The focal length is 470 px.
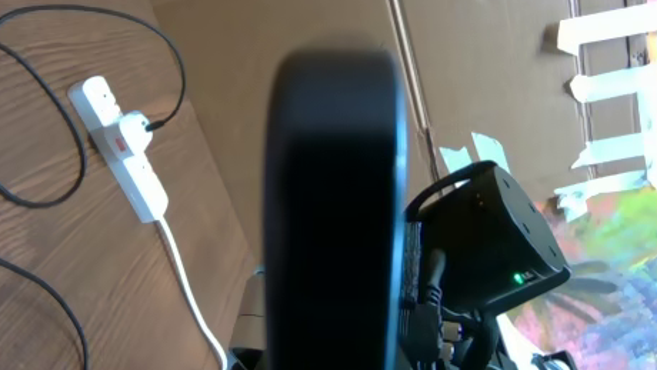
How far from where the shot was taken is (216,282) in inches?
33.02

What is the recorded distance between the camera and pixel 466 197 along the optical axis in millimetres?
221

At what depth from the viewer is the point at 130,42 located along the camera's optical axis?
74.9 centimetres

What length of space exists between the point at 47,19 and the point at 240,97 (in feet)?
1.359

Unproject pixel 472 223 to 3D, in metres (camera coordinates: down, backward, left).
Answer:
(0.018, -0.215, -0.066)

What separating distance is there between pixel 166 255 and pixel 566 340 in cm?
99.9

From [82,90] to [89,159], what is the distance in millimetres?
84

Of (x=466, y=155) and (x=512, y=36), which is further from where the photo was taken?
(x=466, y=155)

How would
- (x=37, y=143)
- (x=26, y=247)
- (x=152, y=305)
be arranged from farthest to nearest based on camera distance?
(x=152, y=305) → (x=37, y=143) → (x=26, y=247)

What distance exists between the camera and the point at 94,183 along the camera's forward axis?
0.568m

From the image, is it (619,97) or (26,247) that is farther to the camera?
(619,97)

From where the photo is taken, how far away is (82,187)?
1.776 feet

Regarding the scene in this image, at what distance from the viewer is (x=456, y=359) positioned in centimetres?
26.1

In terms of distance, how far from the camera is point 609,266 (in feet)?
3.528

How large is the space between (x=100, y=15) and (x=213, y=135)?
338 millimetres

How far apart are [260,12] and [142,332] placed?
0.601 metres

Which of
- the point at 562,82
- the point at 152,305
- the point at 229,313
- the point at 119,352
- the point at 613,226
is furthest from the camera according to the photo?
the point at 613,226

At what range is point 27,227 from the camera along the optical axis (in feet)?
1.467

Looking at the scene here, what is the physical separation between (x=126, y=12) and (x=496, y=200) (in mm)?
755

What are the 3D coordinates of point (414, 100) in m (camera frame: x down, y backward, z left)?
(-0.168, -0.930, -0.171)

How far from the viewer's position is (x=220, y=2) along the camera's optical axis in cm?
86.9

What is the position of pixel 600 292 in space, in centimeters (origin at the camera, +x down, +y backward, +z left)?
(25.2, -110.3, -63.8)

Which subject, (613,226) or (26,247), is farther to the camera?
(613,226)
